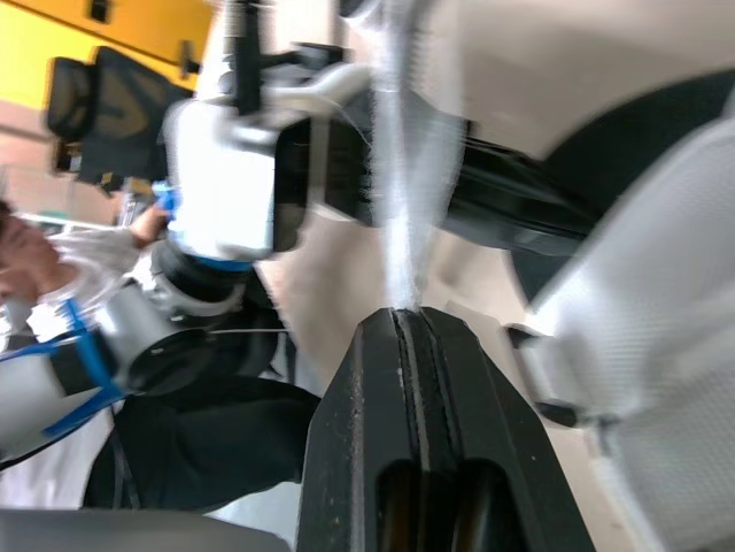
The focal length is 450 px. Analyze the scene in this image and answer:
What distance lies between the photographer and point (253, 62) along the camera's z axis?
132 mm

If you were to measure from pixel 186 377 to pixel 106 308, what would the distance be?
0.072m

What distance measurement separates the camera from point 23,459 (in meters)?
0.294

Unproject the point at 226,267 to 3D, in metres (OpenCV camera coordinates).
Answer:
(-0.088, -0.009, 0.279)

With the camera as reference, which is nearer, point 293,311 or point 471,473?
point 471,473

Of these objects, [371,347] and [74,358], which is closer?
[371,347]

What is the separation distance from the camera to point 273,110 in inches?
5.65

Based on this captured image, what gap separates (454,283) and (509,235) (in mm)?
103

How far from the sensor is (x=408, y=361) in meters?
0.069

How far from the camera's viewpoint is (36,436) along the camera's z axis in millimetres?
286

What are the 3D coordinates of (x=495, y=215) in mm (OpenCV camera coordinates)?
(40, -21, 141)

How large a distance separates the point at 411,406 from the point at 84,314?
0.325 metres

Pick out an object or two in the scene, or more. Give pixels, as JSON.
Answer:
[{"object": "thin white strap", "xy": [403, 207]}]

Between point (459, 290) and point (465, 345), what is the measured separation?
0.173 metres

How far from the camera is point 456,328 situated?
0.078 m

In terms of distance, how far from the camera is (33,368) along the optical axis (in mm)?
288

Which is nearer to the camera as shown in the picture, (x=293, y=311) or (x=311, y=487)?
(x=311, y=487)

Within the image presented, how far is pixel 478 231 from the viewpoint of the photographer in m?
0.149
